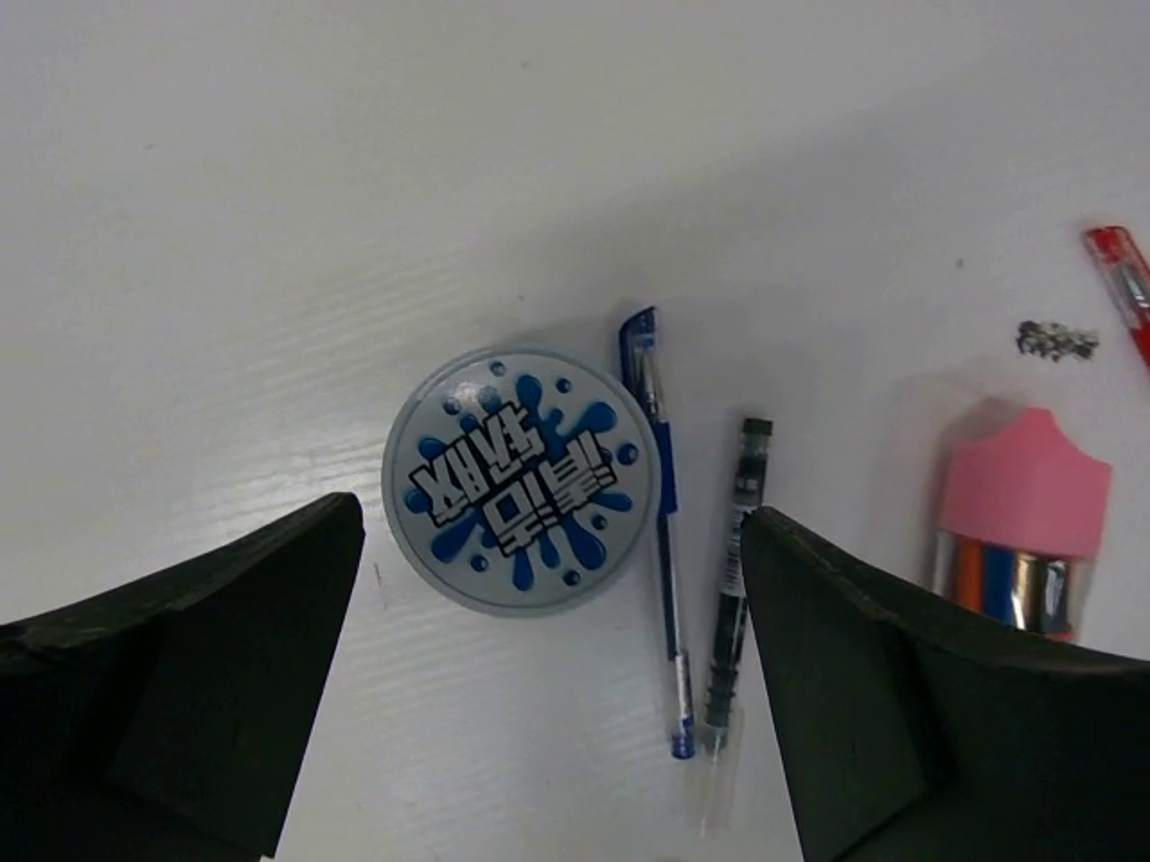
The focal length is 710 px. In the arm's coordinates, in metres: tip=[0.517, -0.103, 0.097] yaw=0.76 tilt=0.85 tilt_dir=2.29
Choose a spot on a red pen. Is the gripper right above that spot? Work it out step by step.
Red pen: pixel (1111, 246)
Going straight down, the gripper lands at: (546, 508)
Error right in the image ≈ 0.181 m
Error up in the image ≈ 0.077 m
Image right, in the arm's axes = (cos(yaw), sin(yaw)) = (cos(0.76), sin(0.76)) = (0.725, 0.689)
Image up, in the arm's axes = (-sin(yaw), cos(yaw)) = (-0.689, 0.725)
Move = error right × image right + error up × image up = 0.181 × (0.725, 0.689) + 0.077 × (-0.689, 0.725) = (0.078, 0.181) m
Target = tip + move = (0.517, -0.103) + (0.078, 0.181) = (0.595, 0.078) m
Length of the move = √(0.078² + 0.181²) = 0.197 m
Lined up (within 0.02 m)? 0.197 ≥ 0.02, so no
